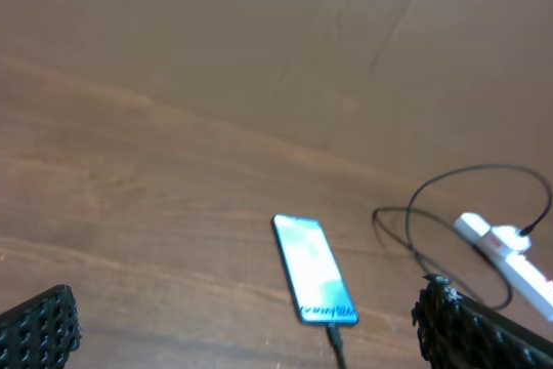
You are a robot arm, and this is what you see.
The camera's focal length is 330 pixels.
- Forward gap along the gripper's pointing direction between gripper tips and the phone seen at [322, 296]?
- About 21.5 centimetres, forward only.
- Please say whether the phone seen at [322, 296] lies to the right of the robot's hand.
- yes
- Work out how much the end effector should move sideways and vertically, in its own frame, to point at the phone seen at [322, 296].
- Shift 9.7 centimetres right and 21.0 centimetres down.
